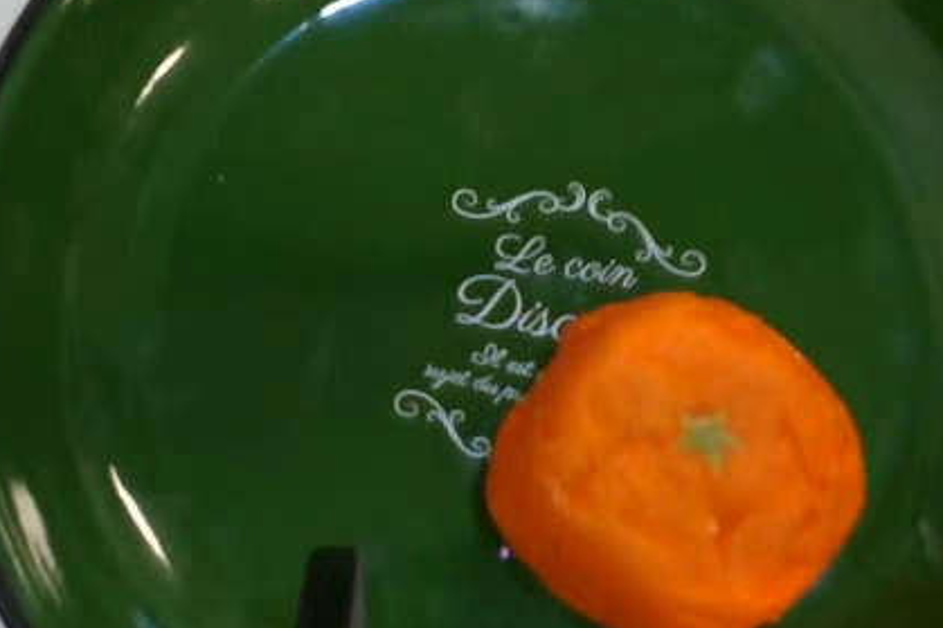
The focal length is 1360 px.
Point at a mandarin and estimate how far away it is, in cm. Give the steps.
Location: (680, 469)
Opposite edges: (539, 378), (824, 571)
Size in the image = √((824 − 539)² + (571 − 378)²) = 344 px
Real size ≈ 5.9 cm
Distance = focal length × real size / size in the image = 1360 × 5.9 / 344 = 23.3 cm
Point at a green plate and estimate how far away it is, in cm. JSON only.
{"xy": [205, 257], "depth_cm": 28.0}
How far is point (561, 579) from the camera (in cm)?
25.0
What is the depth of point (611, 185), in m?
0.285
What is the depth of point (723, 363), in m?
0.232
